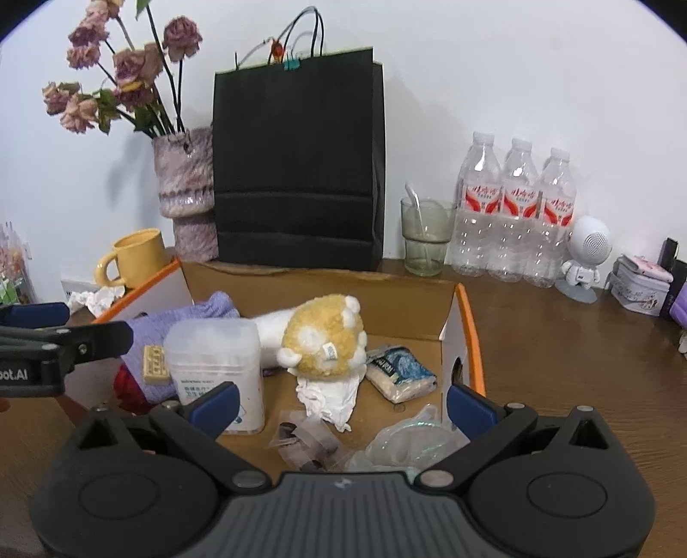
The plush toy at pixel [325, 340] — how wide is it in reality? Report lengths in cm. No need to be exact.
6 cm
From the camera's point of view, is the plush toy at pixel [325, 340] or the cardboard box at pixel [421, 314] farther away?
The more distant is the cardboard box.
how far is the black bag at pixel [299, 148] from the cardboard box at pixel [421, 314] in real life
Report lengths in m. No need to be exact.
They're about 0.27 m apart.
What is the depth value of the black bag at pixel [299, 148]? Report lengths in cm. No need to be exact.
Its depth is about 39 cm.
